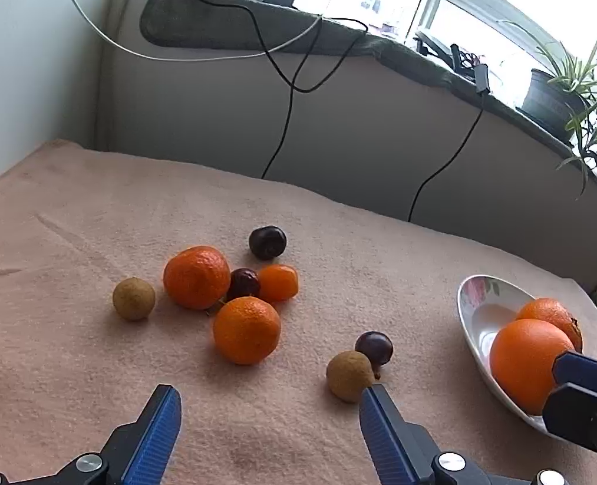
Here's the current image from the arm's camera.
Query: Say which is more distant from the camera: pixel (346, 230) or the small kumquat at pixel (279, 283).
Result: Pixel (346, 230)
Query: Say which is more distant from the camera: pixel (183, 257) or pixel (325, 238).
Result: Pixel (325, 238)
Query: Say which is more distant from the camera: pixel (111, 214) or pixel (210, 482).
Result: Pixel (111, 214)
Query: How far from the camera would you say pixel (497, 410) is?
Result: 21.6 cm
Query: how far apart the small kumquat at pixel (279, 283) and pixel (144, 251)
Result: 10.0 cm
Query: What depth does the camera see pixel (144, 251) at?
Result: 24.3 cm
Query: Pixel (346, 230) to pixel (325, 238), how far?
Result: 3.4 cm
